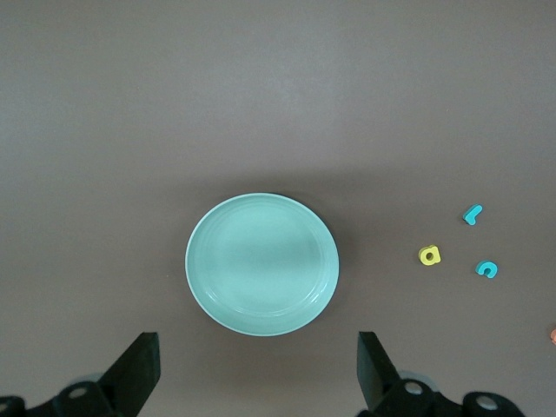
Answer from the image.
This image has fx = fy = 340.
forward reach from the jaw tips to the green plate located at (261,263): 28.8 centimetres
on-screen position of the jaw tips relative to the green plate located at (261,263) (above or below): below
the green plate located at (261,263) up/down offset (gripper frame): down by 3.2 centimetres
